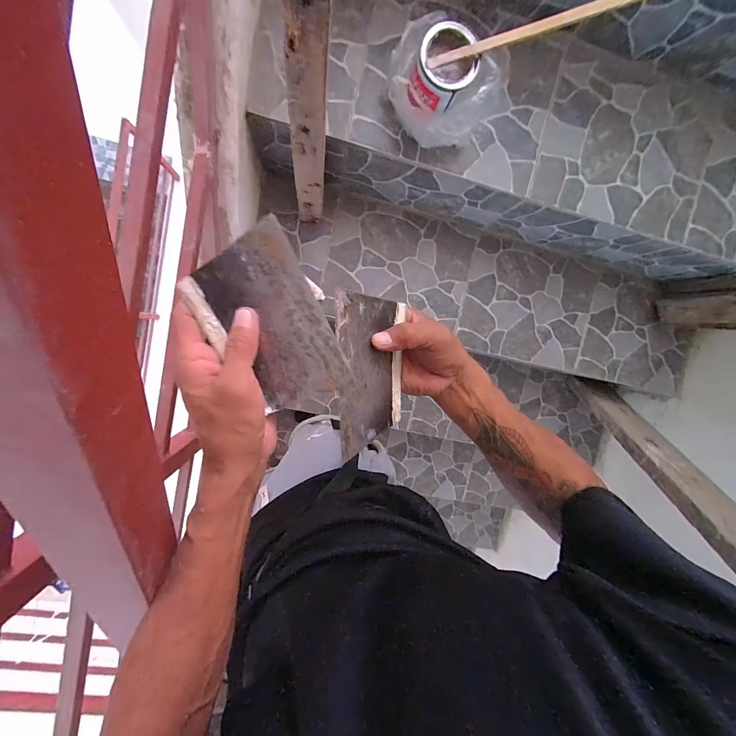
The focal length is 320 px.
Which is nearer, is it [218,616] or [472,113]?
[218,616]

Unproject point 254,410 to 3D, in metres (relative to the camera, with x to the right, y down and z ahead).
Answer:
(-0.080, 0.030, 0.230)

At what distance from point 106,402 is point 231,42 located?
65.0 cm

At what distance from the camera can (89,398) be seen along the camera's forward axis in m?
0.14

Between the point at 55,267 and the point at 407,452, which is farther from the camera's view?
the point at 407,452

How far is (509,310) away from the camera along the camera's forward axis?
90.1 centimetres

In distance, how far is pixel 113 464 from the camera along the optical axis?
16.1 centimetres

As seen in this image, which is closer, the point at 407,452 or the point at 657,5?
the point at 657,5

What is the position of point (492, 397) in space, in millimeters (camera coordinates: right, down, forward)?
(130, 31, 338)

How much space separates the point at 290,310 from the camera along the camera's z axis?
0.25 meters

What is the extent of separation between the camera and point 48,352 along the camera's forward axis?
4.27 inches

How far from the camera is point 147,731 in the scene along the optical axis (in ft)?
0.71

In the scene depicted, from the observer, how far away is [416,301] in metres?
0.89

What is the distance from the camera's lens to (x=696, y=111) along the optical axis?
0.65 meters

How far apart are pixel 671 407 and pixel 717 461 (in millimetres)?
205

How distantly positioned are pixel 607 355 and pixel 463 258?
0.51m

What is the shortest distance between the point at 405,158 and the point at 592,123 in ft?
1.26

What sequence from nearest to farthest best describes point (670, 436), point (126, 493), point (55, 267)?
point (55, 267) < point (126, 493) < point (670, 436)

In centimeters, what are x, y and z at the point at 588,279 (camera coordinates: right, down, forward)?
(61.7, -24.8, 90.8)

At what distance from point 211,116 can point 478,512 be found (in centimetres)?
179.3

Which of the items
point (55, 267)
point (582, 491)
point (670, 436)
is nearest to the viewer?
point (55, 267)

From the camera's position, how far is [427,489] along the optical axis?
54.24 inches

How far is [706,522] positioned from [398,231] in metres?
0.96
